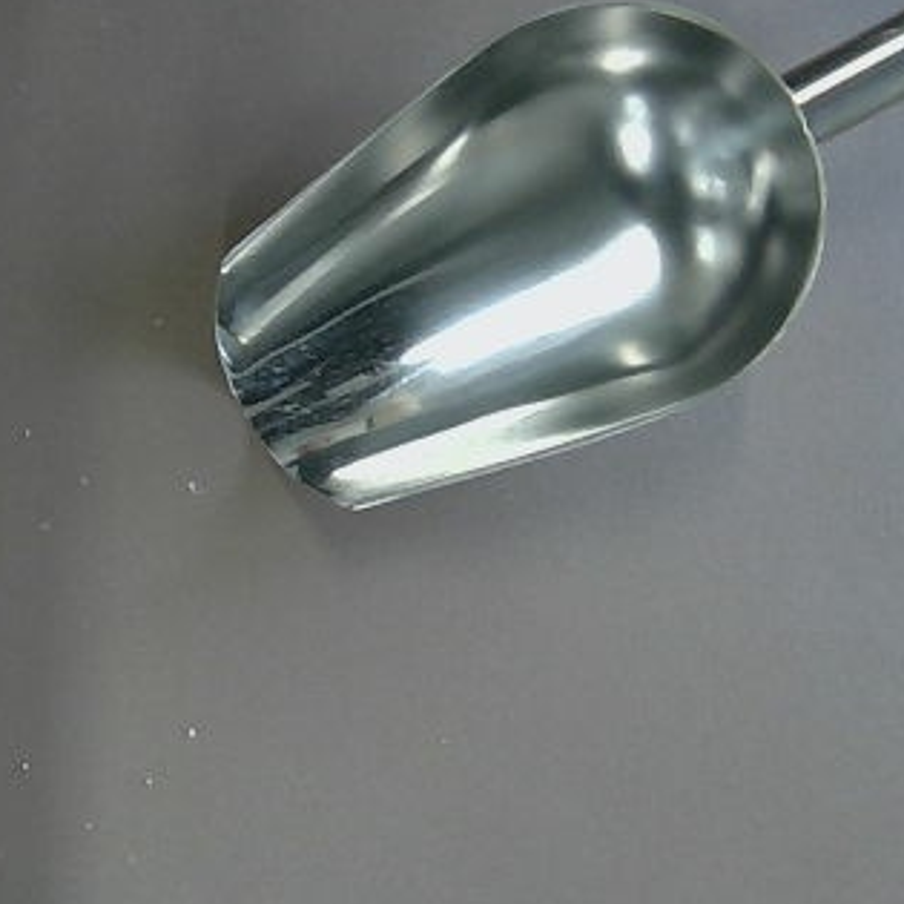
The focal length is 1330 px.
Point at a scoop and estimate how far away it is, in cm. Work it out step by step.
Pixel: (529, 251)
Endpoints: (599, 7), (800, 297)
Size in pixels = √((800 − 599)² + (297 − 7)²) = 353 px
Physical size ≈ 8.3 cm
Depth = focal length × physical size ÷ size in pixels = 1330 × 8.3 ÷ 353 = 31.3 cm
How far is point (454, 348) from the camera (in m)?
0.329
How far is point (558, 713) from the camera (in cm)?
34.7
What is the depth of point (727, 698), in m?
0.350
